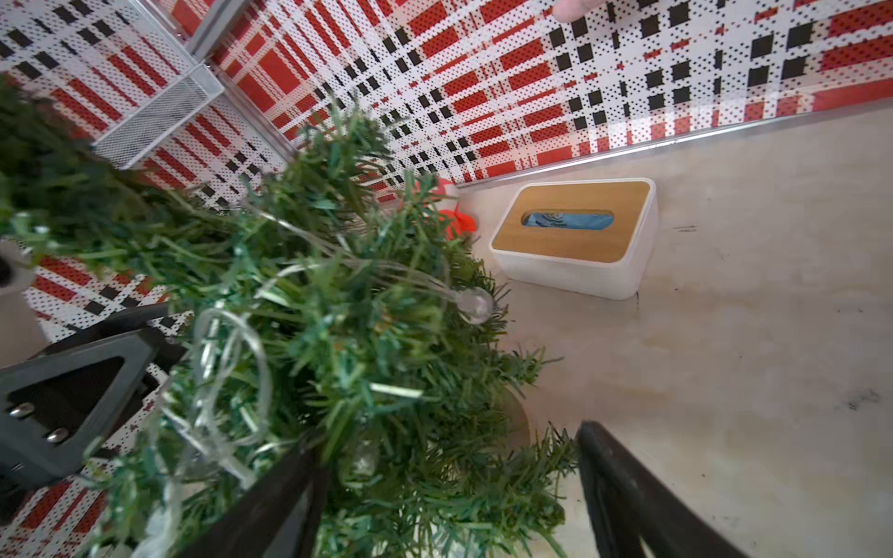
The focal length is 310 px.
How far are you from the white box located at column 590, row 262? Measure from the fingertips. 29.1cm
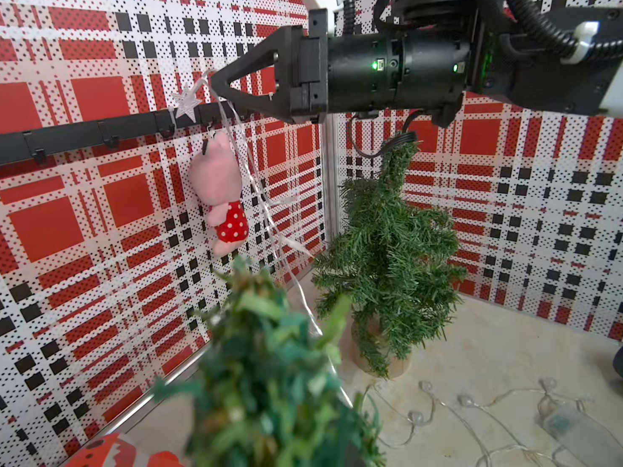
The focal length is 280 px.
How far are you from the tree located at column 383, row 239? Measure from the fingertips. 36.9cm
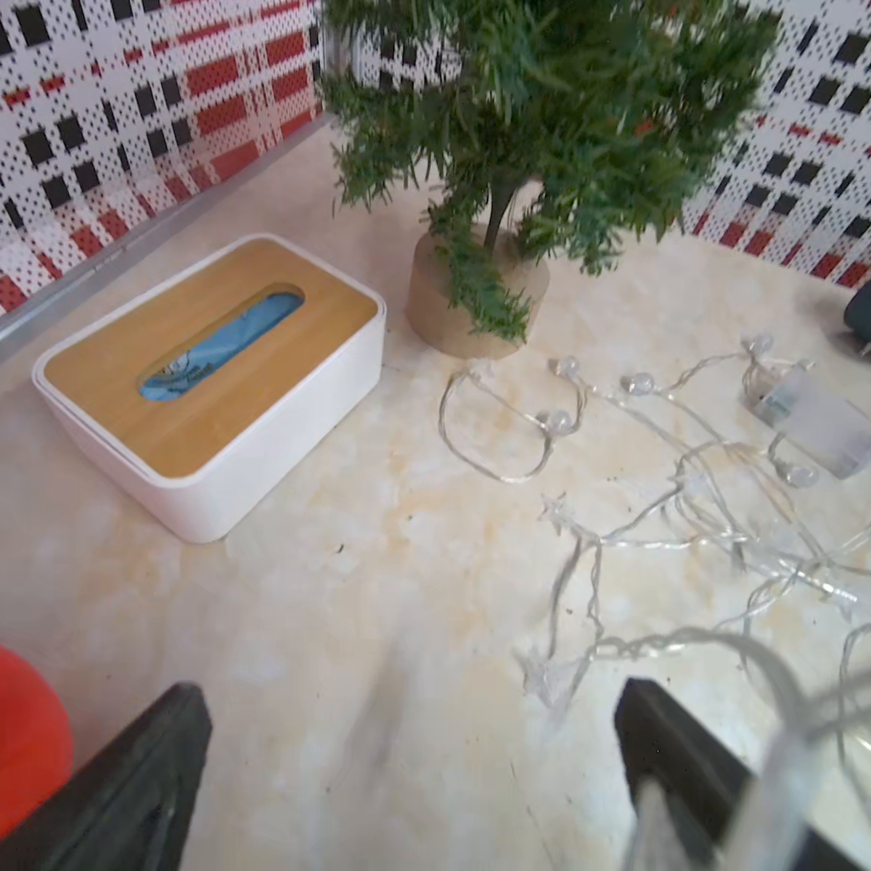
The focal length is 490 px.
How far are you from the tree? Measure from the fingertips. 24.1cm
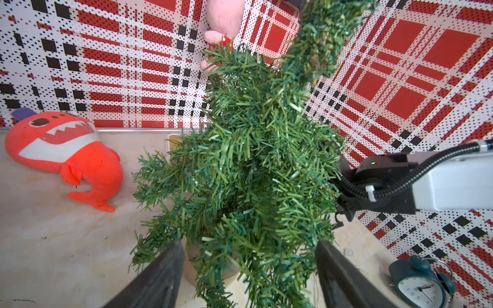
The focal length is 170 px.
How far are you from the tree? Measure from the fingertips. 7.4cm
